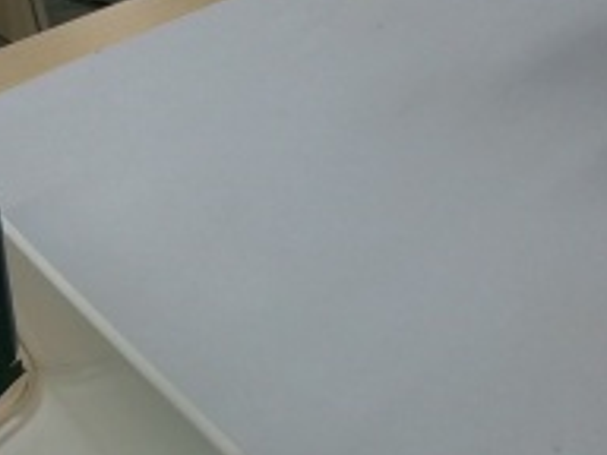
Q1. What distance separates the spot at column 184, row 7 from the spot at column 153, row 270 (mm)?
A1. about 309 millimeters

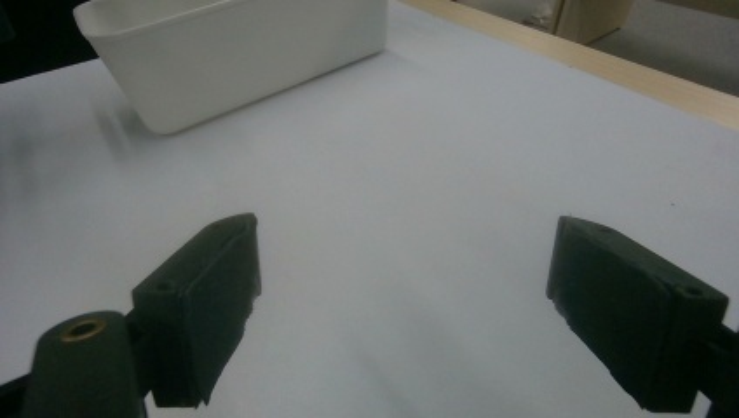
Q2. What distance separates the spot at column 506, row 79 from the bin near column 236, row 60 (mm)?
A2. about 251 millimeters

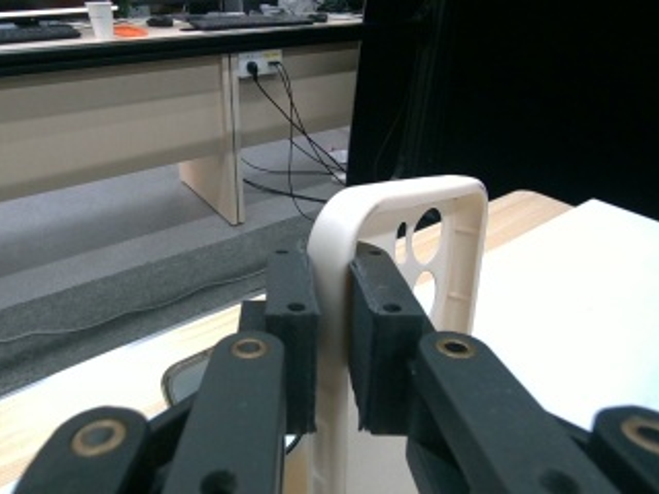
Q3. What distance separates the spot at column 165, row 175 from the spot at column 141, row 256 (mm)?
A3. about 717 millimeters

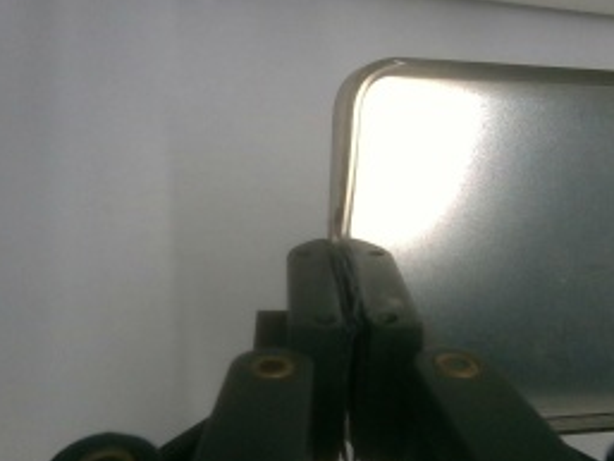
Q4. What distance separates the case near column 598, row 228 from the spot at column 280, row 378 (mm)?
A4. about 78 millimeters

